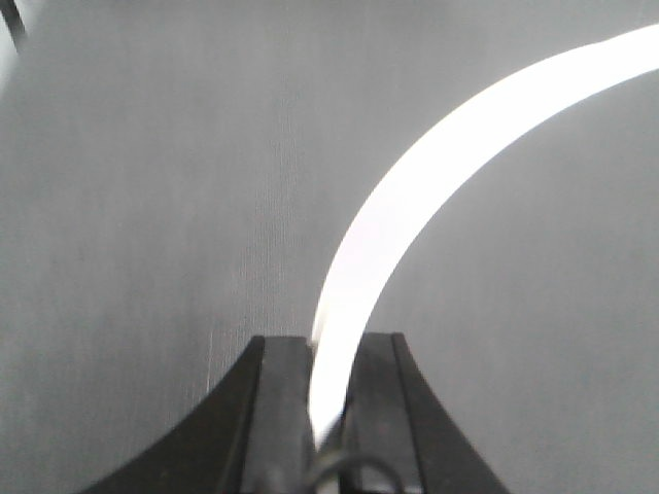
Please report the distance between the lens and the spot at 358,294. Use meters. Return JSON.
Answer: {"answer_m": 0.098}
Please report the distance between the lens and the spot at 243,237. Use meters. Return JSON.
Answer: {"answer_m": 0.460}
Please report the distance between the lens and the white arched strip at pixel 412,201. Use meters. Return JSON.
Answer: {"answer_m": 0.096}
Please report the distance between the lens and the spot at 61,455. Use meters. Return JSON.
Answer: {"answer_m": 0.338}
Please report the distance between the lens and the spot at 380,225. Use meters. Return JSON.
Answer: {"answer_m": 0.098}
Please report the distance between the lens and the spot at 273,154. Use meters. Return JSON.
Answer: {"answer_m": 0.527}
